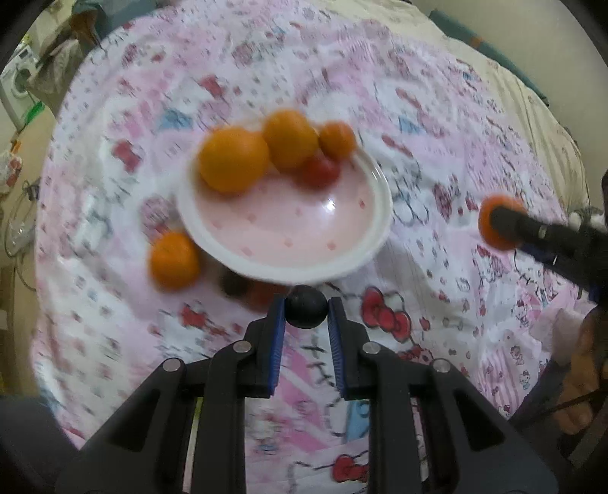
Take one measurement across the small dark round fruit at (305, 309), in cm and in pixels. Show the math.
True size ≈ 2.2 cm
Opposite edges: (304, 328), (308, 286)
Apparent size = √((308 − 304)² + (328 − 286)²) = 42 px
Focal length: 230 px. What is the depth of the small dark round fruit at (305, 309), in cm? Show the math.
Depth = focal length × true size ÷ apparent size = 230 × 2.2 ÷ 42 = 12.0 cm
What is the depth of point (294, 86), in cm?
26.3
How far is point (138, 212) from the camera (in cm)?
17.0
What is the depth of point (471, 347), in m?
0.173
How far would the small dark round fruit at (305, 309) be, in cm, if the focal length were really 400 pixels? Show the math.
Depth = focal length × true size ÷ apparent size = 400 × 2.2 ÷ 42 = 21.0 cm
